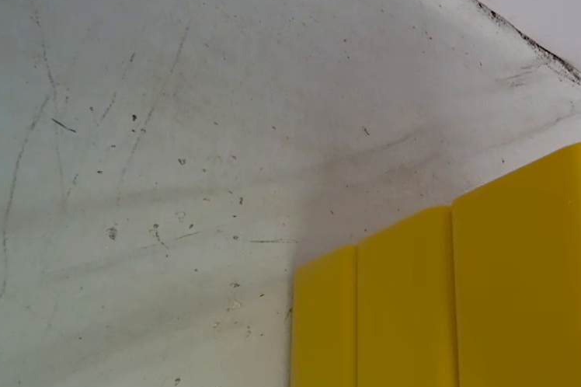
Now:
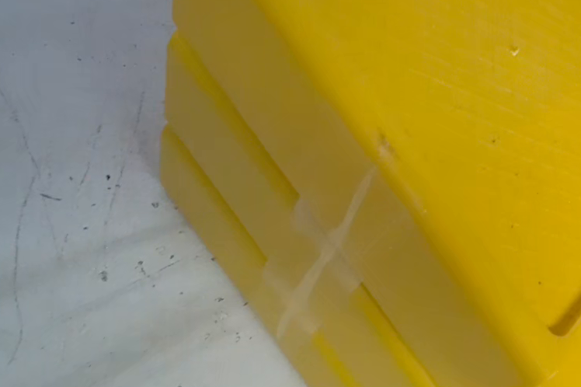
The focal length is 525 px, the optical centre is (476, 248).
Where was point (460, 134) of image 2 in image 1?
out of view
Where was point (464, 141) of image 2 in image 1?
out of view
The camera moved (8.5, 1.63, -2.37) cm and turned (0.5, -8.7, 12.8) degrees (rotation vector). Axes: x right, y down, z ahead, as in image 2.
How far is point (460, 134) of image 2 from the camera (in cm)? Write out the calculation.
Match in image 1: out of view, so can't triangulate
Depth by eye ≈ 20.3 cm
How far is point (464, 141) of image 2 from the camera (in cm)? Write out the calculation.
Match in image 1: out of view, so can't triangulate
Depth by eye ≈ 20.3 cm
